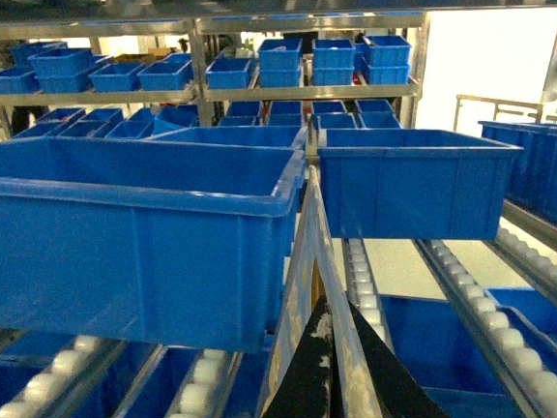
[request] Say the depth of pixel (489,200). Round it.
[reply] Roughly 68 cm
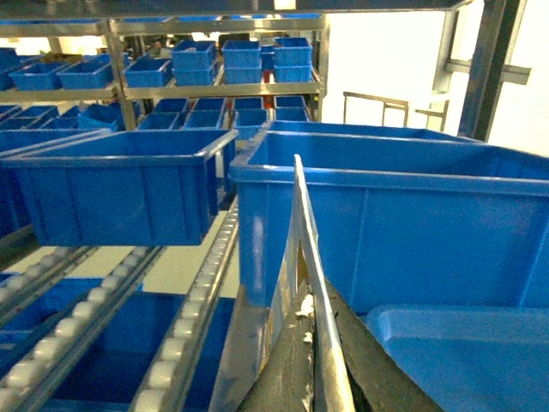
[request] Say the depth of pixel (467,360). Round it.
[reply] Roughly 35 cm
